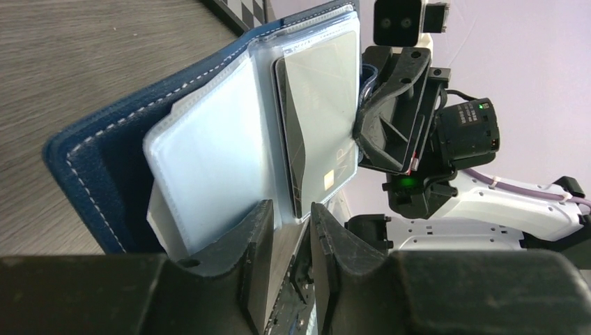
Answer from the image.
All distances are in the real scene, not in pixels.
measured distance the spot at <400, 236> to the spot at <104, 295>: 50.4 centimetres
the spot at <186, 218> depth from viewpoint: 9.8 centimetres
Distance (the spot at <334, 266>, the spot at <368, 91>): 13.9 centimetres
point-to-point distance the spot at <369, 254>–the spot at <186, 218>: 5.9 centimetres
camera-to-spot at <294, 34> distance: 12.2 centimetres
